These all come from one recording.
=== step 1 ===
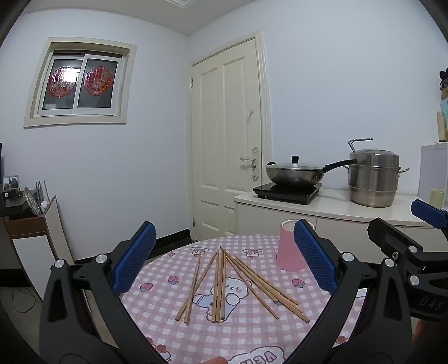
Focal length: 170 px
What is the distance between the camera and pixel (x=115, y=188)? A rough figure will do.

1295 mm

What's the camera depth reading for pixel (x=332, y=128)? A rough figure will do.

901 mm

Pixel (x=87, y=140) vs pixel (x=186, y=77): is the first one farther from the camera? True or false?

false

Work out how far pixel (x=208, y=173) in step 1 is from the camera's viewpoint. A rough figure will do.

1636 mm

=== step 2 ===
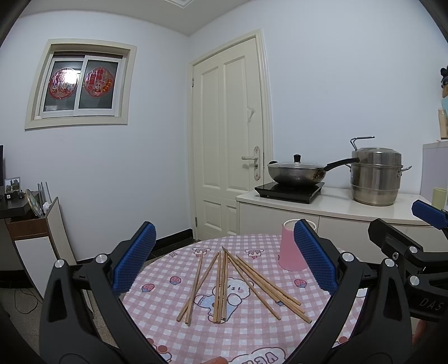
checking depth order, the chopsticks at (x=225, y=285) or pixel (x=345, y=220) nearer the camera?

the chopsticks at (x=225, y=285)

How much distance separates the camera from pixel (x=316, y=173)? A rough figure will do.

705 mm

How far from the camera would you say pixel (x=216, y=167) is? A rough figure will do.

1575 mm

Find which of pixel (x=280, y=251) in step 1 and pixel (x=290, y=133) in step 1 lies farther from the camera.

pixel (x=290, y=133) in step 1

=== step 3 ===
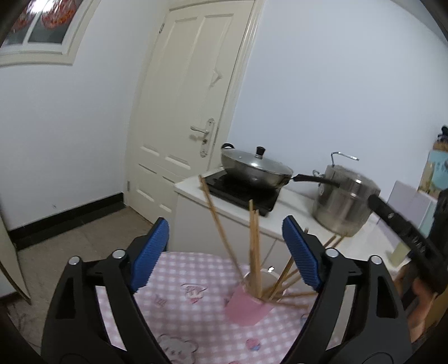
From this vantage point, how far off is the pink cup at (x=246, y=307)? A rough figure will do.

220 mm

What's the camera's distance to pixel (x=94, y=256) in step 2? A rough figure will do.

1100 mm

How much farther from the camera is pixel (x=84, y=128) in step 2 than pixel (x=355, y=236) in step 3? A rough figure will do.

506 mm

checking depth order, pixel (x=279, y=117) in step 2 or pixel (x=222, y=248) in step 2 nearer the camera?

pixel (x=222, y=248) in step 2

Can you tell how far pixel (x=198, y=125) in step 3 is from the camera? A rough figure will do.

1090 mm

